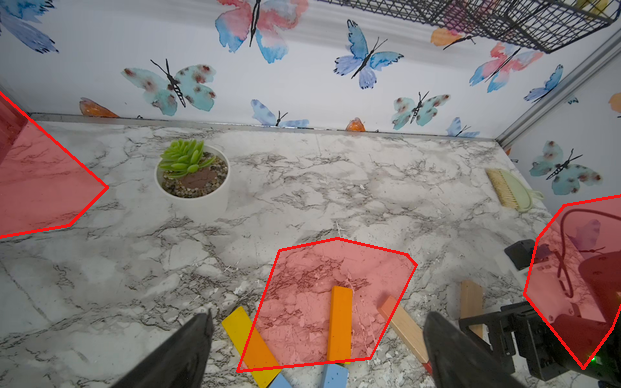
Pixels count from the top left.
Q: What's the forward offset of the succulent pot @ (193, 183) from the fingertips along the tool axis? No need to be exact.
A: approx. 0.20 meters
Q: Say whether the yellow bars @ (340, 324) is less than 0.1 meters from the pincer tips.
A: no
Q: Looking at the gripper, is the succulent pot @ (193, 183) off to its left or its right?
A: left
